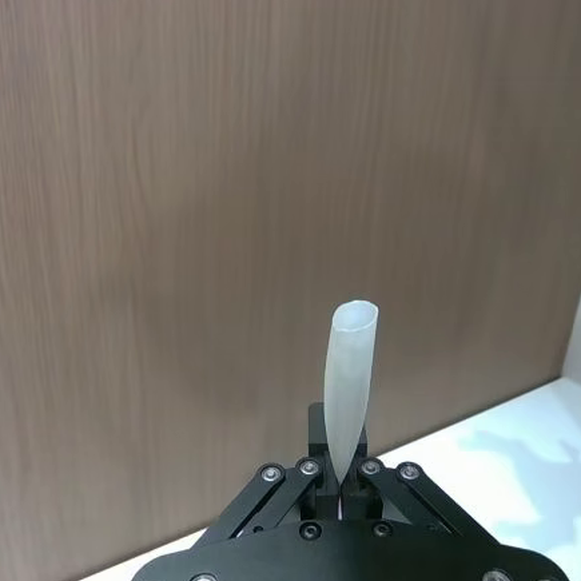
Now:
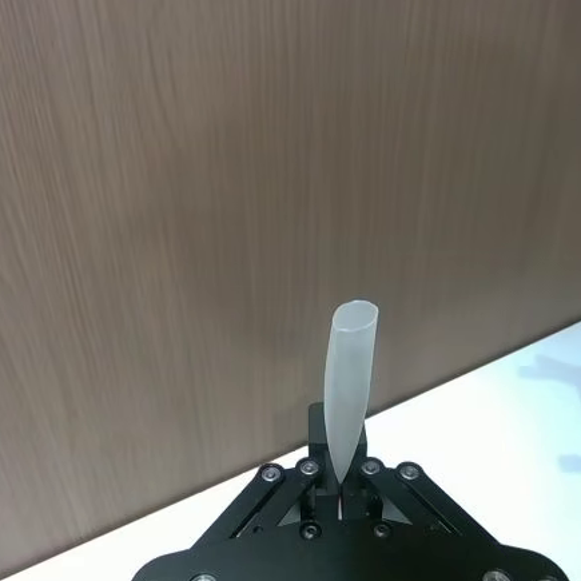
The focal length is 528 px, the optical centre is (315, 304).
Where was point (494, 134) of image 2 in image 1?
[431, 225]
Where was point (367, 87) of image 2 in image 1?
[320, 180]
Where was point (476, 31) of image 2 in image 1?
[413, 139]
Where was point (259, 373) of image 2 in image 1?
[212, 433]
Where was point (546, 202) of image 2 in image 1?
[480, 286]
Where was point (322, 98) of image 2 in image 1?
[280, 187]
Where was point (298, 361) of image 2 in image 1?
[249, 423]
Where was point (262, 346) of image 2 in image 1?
[216, 407]
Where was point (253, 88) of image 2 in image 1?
[220, 176]
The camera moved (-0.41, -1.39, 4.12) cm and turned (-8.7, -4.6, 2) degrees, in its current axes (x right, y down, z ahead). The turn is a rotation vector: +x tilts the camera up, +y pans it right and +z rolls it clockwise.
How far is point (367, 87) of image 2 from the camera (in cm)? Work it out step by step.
Same point in image 1: (320, 180)
Lens distortion: small
With the camera's turn undone = (320, 180) rotated by (8.7, 4.6, -2) degrees = (358, 90)
Disparity in x = 358 − 367 = -9 px, too small to triangulate
Depth ≈ 39.4 cm
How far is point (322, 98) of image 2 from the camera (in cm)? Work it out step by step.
Same point in image 1: (280, 187)
Lens distortion: small
With the camera's turn undone = (280, 187) rotated by (8.7, 4.6, -2) degrees = (316, 100)
Disparity in x = 316 − 322 = -6 px, too small to triangulate
Depth ≈ 37.7 cm
